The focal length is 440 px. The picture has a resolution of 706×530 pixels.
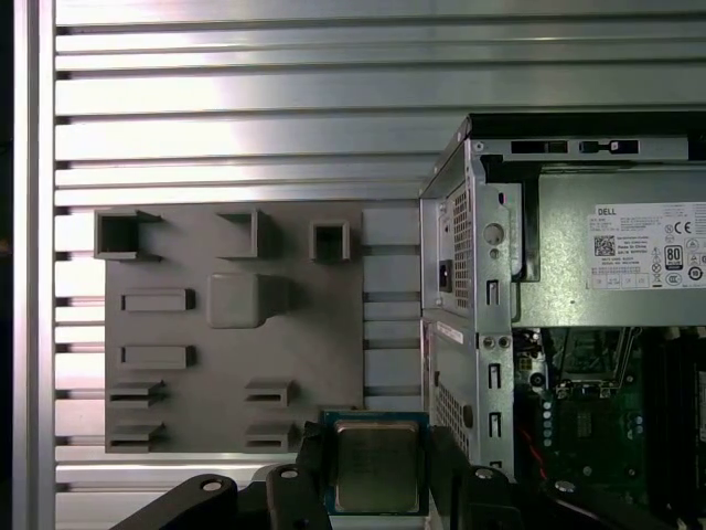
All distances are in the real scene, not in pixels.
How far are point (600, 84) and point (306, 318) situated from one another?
324mm

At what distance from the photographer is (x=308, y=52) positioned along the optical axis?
381mm

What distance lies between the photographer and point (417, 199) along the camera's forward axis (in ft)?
1.228

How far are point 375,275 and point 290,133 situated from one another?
14.4 cm

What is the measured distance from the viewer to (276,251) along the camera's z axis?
1.212 ft

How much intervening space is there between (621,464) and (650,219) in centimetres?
23.7

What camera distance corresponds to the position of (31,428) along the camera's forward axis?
377 mm

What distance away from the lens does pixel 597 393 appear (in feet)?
1.142

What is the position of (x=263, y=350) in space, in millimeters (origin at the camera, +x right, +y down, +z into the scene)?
(-74, 65, 368)

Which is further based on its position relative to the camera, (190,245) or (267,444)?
(190,245)

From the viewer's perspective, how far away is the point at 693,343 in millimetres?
338

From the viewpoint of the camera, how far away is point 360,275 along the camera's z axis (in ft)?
1.211

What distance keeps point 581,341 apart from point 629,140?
0.196m

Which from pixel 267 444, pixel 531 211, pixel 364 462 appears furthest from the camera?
pixel 267 444

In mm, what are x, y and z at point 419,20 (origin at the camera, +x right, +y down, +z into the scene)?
(60, -221, 379)

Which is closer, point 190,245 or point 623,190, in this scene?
point 623,190

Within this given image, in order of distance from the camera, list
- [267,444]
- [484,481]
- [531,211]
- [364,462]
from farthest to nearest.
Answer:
[267,444] → [531,211] → [364,462] → [484,481]

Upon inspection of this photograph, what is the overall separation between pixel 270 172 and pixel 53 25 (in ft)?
0.778

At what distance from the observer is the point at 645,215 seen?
0.700 ft

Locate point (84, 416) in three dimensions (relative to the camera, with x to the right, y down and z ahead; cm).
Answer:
(-23.2, 12.5, 37.6)

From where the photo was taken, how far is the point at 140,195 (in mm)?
380

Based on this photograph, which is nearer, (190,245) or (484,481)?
(484,481)

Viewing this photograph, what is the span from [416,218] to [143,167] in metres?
0.242
